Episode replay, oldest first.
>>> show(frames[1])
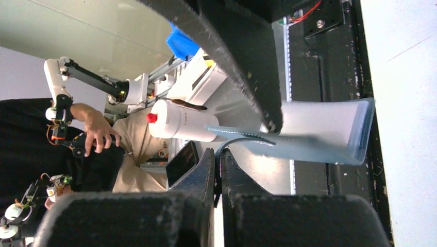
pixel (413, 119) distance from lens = 30 cm
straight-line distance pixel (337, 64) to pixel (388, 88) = 9 cm
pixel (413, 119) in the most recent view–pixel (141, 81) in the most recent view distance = 88 cm
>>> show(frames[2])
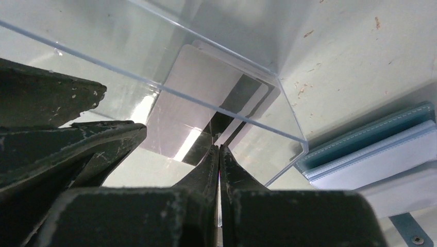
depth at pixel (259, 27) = 12 cm
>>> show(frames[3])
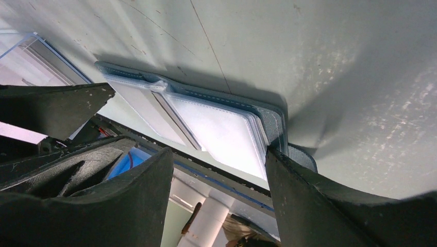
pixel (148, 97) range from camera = 16 cm
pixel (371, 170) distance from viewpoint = 11 cm
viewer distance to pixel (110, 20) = 12 cm
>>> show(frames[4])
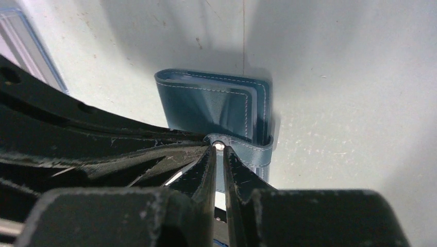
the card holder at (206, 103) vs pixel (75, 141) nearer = pixel (75, 141)
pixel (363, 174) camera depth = 14 cm
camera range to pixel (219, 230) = 27 cm
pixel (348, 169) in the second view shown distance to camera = 18 cm
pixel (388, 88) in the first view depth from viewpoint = 33 cm
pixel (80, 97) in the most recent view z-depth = 24 cm
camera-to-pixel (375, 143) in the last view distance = 13 cm
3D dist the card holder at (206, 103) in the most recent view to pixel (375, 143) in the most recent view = 10 cm
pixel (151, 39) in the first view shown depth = 152 cm
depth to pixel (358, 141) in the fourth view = 13 cm
